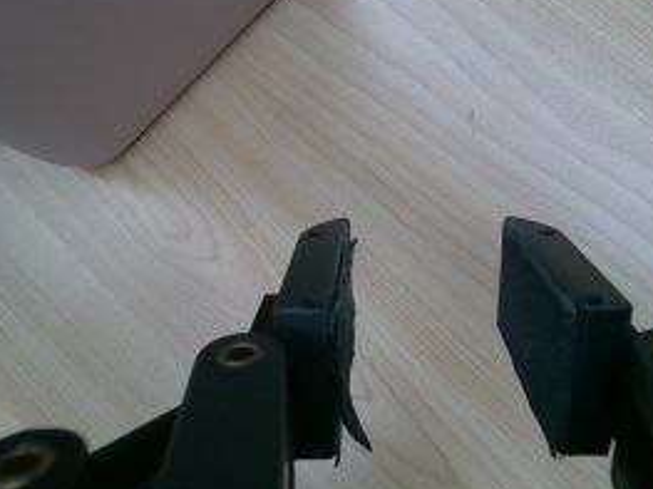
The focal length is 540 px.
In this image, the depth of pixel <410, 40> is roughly 204 mm.
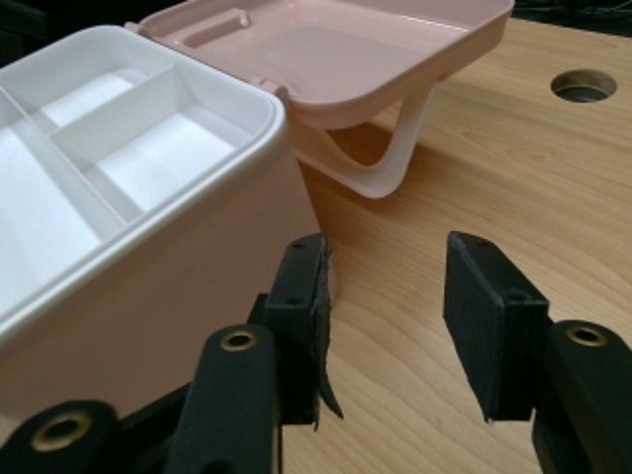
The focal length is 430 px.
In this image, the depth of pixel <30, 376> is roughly 150 mm.
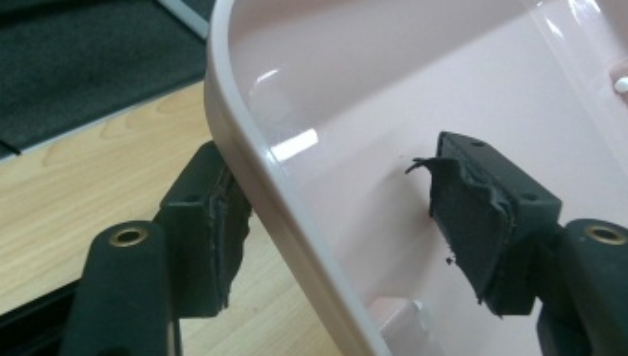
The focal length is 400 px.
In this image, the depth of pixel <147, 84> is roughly 1300 mm.
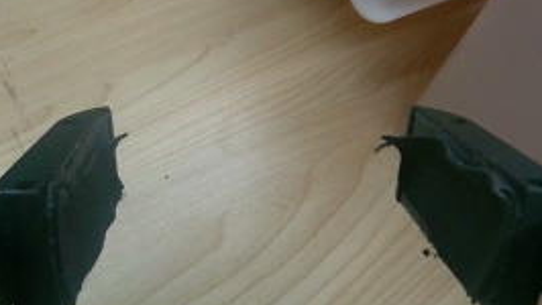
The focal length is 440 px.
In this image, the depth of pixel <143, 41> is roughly 256 mm.
